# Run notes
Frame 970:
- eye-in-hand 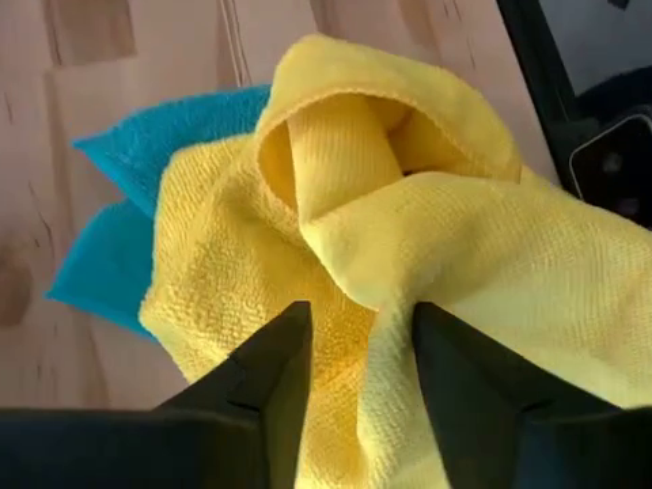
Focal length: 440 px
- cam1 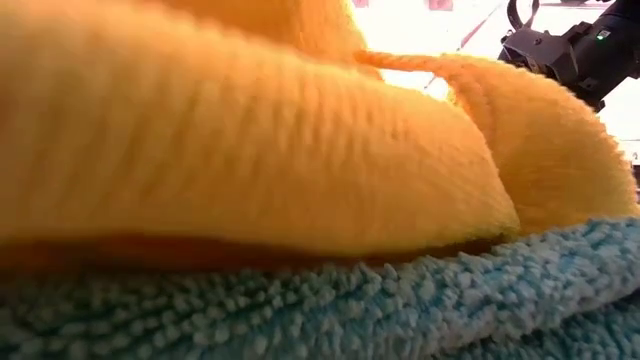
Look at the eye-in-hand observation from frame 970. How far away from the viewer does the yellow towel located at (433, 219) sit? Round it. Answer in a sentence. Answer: The z-distance from the camera to the yellow towel located at (433, 219) is 0.11 metres.
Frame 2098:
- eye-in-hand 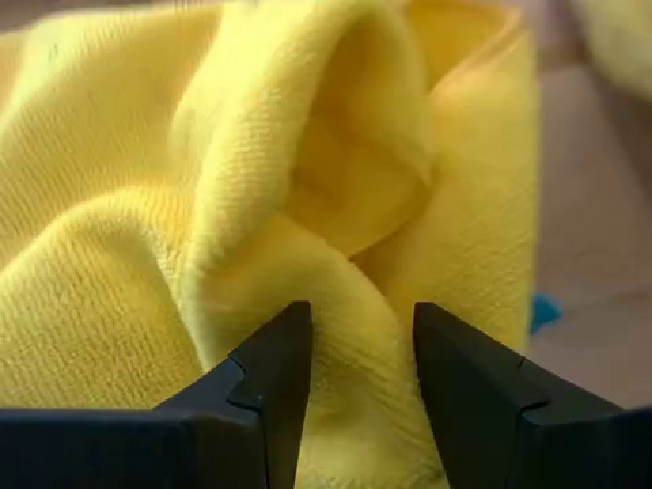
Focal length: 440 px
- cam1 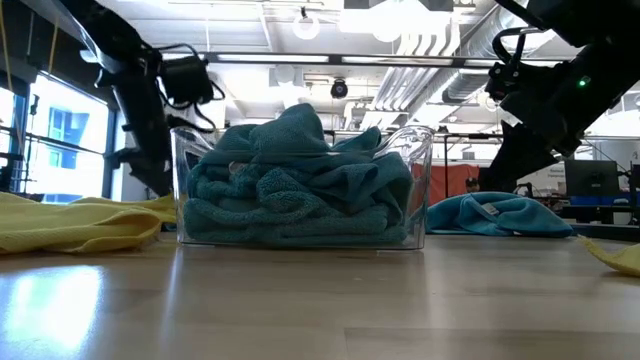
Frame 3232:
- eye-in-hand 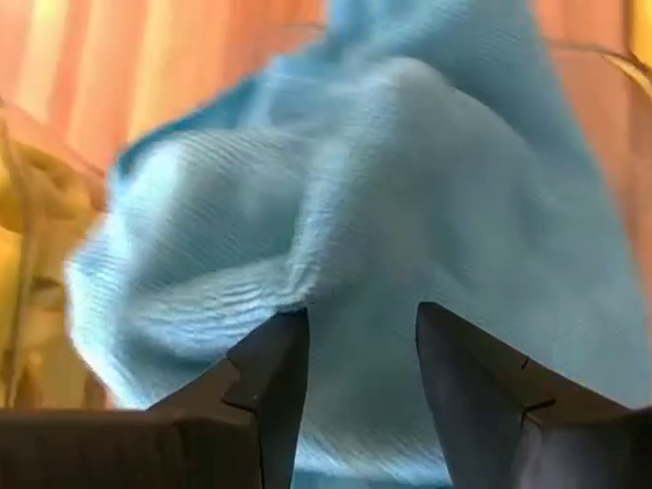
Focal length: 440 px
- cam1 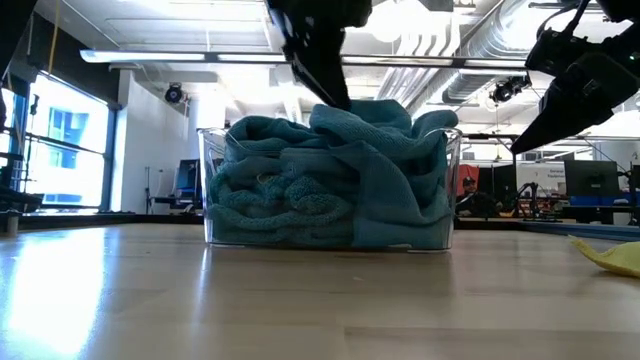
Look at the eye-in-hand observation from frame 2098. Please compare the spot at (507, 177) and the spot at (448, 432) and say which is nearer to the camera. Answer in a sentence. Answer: Between the spot at (448, 432) and the spot at (507, 177), the nearer to the camera turns out to be the spot at (448, 432).
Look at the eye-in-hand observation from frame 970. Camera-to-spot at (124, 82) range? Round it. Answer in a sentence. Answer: The camera is separated from the spot at (124, 82) by 0.21 metres.
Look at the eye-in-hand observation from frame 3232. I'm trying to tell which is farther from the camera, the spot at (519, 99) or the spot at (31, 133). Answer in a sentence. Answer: Ranking the spot at (519, 99) and the spot at (31, 133) by depth, the farther comes out as the spot at (31, 133).
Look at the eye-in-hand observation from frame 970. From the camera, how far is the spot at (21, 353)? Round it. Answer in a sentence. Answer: The camera sees the spot at (21, 353) at a depth of 0.18 metres.
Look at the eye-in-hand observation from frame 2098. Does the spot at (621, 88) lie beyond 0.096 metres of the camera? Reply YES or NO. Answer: YES
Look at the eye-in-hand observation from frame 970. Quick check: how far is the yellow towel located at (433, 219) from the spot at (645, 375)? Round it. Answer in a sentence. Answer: The straight-line distance between the yellow towel located at (433, 219) and the spot at (645, 375) is 0.08 metres.
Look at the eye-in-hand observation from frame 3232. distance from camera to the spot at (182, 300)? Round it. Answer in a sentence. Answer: The spot at (182, 300) appears at a camera distance of 0.11 metres.
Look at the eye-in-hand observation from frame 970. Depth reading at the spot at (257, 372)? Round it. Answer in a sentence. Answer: The camera's distance to the spot at (257, 372) comes out to 0.07 metres.
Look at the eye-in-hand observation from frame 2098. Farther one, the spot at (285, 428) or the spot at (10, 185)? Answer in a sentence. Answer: Comparing how far the spot at (285, 428) and the spot at (10, 185) are from the camera, the farther is the spot at (10, 185).
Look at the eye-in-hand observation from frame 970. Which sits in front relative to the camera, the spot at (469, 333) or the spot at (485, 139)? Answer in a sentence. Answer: Between the spot at (469, 333) and the spot at (485, 139), the one more in the foreground is the spot at (469, 333).
